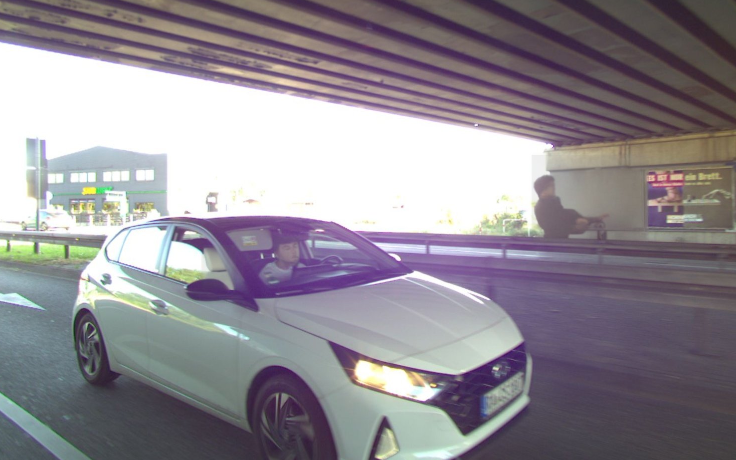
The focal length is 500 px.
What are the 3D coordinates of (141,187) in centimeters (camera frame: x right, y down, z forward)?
(-2397, -431, 5214)

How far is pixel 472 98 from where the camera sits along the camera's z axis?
15908 mm

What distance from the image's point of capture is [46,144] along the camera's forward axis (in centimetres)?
1530

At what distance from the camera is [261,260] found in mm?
4533

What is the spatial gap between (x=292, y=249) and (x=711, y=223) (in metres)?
22.2

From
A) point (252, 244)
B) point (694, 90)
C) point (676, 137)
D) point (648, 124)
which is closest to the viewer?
point (252, 244)

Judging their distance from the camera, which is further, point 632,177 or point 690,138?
point 632,177

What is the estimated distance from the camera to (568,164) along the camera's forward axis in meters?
24.8

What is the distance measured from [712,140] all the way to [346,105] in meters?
15.9

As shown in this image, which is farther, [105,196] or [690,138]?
[105,196]

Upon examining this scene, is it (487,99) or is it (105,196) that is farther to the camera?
(105,196)

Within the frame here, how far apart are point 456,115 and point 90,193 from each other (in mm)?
48861

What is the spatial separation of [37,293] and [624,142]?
23548 mm

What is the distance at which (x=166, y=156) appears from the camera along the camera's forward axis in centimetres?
5138

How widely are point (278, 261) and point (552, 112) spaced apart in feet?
52.9

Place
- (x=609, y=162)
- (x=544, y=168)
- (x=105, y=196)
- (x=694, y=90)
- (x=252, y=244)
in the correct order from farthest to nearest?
(x=105, y=196), (x=544, y=168), (x=609, y=162), (x=694, y=90), (x=252, y=244)

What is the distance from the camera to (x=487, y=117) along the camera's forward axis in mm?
20178

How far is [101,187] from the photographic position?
53674 millimetres

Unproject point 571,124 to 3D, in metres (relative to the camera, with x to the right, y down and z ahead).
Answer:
(8.44, -4.25, 20.60)

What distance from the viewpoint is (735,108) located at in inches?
701

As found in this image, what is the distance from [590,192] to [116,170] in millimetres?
47728

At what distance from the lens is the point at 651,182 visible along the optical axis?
22.4 meters

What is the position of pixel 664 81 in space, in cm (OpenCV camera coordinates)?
(971, -472, 1619)
